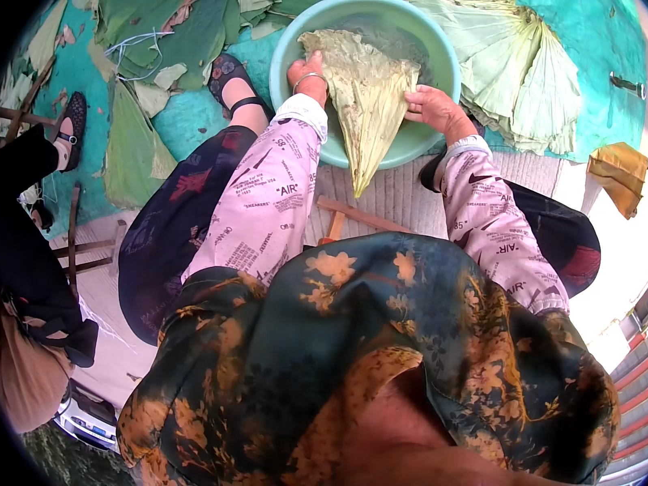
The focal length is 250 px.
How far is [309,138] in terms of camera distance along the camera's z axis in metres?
0.305

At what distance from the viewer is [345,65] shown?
387 mm

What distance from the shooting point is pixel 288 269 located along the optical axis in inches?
7.55

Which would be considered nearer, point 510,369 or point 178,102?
point 510,369

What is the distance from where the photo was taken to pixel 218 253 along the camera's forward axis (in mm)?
187

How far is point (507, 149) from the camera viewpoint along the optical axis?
19.98 inches

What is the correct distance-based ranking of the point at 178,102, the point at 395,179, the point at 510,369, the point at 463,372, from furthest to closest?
the point at 395,179 > the point at 178,102 > the point at 463,372 > the point at 510,369

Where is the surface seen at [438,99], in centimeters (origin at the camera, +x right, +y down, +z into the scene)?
(18.9, -24.5, 33.6)

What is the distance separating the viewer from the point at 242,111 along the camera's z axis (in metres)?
0.379

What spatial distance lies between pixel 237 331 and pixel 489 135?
2.263ft

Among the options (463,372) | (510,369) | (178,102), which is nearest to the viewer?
(510,369)

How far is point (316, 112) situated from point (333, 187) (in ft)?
0.950

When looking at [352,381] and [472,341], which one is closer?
[352,381]

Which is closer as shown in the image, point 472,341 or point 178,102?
point 472,341

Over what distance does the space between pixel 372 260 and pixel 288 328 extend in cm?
8.8

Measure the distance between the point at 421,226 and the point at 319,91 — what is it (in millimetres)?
496

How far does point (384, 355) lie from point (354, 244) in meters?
0.090

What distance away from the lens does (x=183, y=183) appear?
0.857 feet

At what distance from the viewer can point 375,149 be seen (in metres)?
0.432

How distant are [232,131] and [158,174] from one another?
0.220m

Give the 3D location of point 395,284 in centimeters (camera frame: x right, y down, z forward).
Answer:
(6.2, 3.6, 20.8)

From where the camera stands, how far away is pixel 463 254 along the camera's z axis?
0.205m

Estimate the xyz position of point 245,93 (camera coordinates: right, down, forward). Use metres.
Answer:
(-0.154, -0.279, 0.390)
